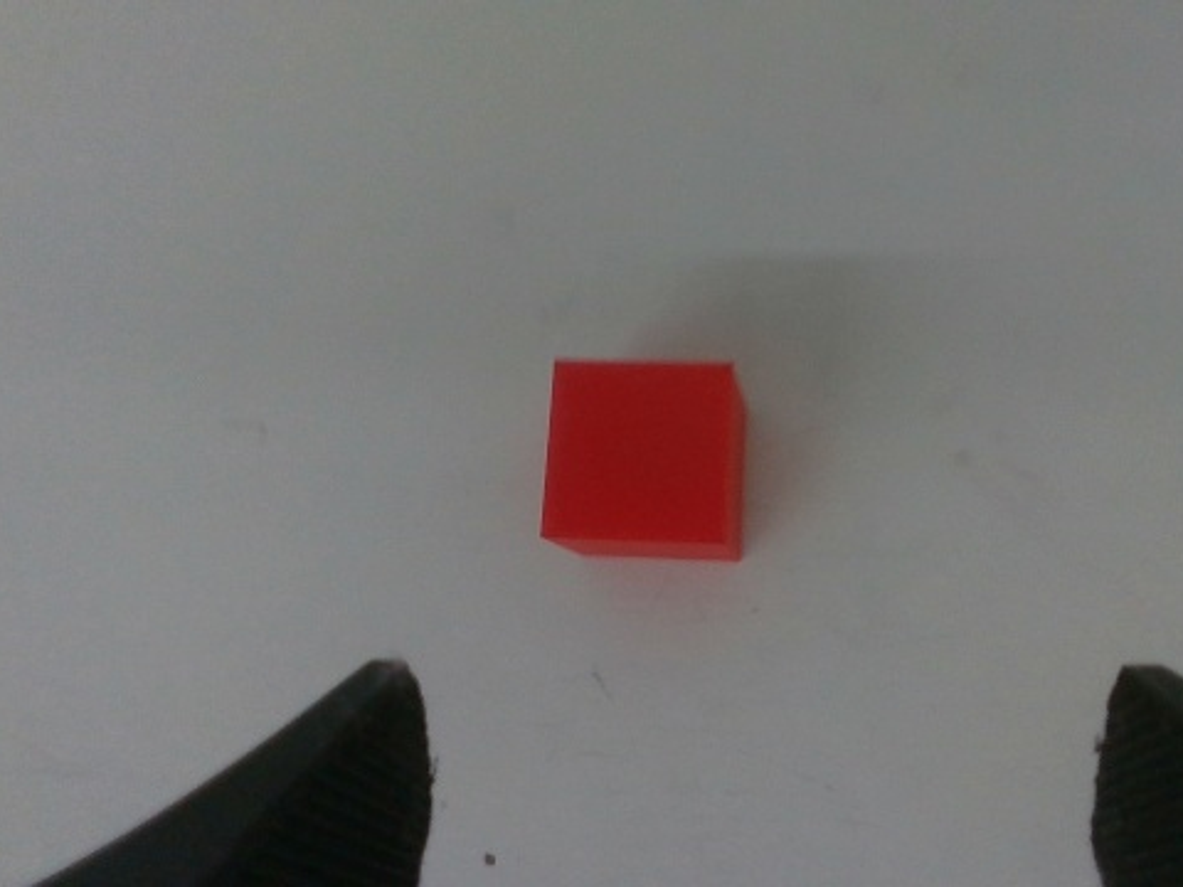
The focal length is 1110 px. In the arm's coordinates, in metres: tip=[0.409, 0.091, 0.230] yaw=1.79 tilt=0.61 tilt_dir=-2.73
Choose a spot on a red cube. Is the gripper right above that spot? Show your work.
Red cube: at (644, 417)
Spot straight below the gripper: (822, 724)
Offset right in the image: about -0.043 m
Offset up in the image: about 0.077 m
Image right, in the arm's axes = (cos(yaw), sin(yaw)) = (cos(1.79), sin(1.79)) = (-0.217, 0.976)
Image up, in the arm's axes = (-sin(yaw), cos(yaw)) = (-0.976, -0.217)
Move = offset right * image right + offset up * image up = -0.043 * (-0.217, 0.976) + 0.077 * (-0.976, -0.217) = (-0.066, -0.059) m
Goal = tip + move = (0.409, 0.091) + (-0.066, -0.059) = (0.343, 0.032) m
Distance to move = sqrt((-0.066)^2 + (-0.059)^2) = 0.089 m
Lined up (within 0.02 m)? 0.089 >= 0.02, so no
